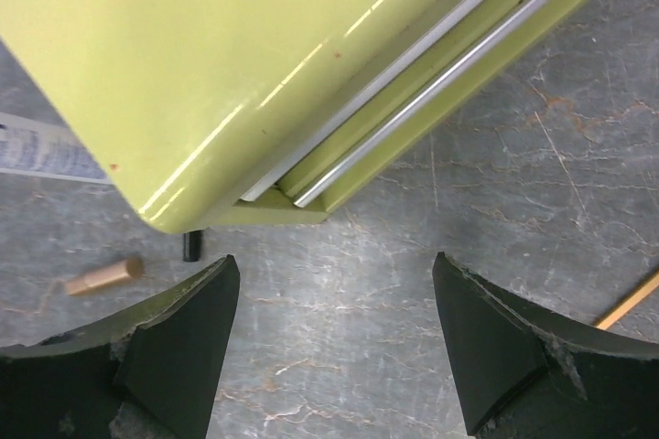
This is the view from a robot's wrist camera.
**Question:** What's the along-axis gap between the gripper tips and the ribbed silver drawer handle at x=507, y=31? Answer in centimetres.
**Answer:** 13.0 cm ahead.

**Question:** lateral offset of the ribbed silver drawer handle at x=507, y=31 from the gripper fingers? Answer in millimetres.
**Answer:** From here, 92 mm right.

